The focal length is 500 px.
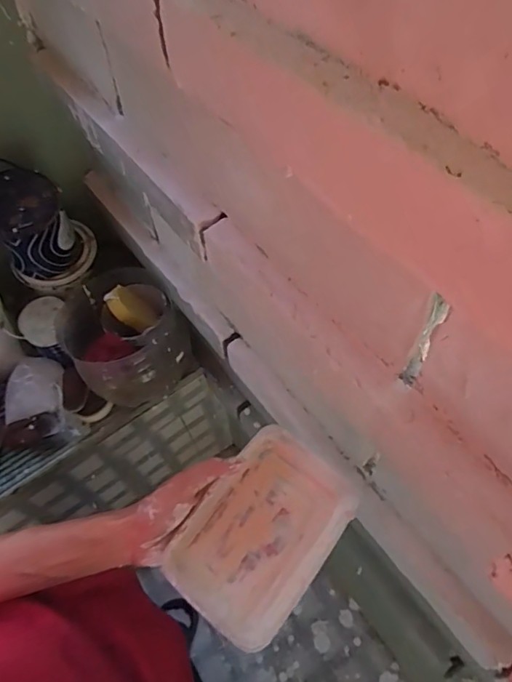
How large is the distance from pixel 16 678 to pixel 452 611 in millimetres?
538

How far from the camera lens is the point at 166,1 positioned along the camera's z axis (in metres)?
0.419

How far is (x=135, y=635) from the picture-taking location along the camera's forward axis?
0.478 meters

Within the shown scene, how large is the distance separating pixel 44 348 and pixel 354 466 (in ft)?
2.308

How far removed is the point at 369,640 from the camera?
129.4 cm

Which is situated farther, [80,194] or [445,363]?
[80,194]

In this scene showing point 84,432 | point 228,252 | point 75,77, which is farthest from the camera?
point 84,432

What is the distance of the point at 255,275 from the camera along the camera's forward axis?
24.34 inches

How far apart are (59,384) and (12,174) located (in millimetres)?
423

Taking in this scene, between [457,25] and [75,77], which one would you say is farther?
[75,77]

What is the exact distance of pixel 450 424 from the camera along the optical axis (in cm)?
48.3

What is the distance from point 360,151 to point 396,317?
0.617ft

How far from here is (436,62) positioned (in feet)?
0.946

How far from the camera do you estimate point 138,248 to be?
984 mm

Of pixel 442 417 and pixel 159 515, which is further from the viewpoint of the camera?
pixel 442 417

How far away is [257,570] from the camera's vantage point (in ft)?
1.501

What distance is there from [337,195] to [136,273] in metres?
0.735

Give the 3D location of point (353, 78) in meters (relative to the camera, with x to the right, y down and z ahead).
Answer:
(0.065, -0.175, 0.331)

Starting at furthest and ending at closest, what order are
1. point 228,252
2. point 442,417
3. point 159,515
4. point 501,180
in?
point 228,252, point 442,417, point 159,515, point 501,180

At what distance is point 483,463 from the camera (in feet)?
1.529

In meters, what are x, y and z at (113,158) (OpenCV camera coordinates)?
(-0.223, -0.287, 0.780)

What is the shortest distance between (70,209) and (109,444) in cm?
54.4

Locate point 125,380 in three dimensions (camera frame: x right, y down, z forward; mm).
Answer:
(-255, 77, 967)
